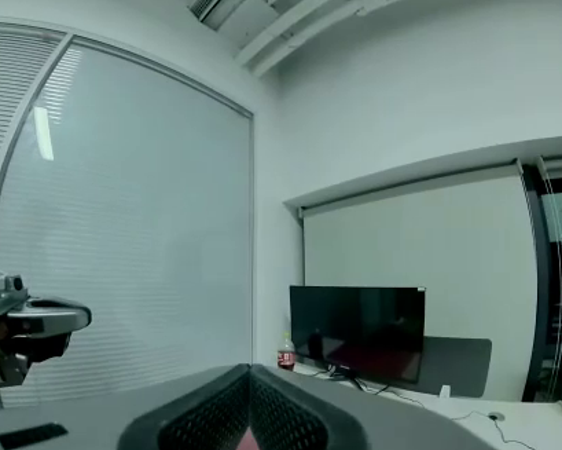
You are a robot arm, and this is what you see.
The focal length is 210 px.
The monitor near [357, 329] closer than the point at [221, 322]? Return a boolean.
True
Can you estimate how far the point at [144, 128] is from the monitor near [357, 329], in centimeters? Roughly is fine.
~119 cm.
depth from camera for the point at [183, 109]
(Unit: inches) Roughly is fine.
~36 in.
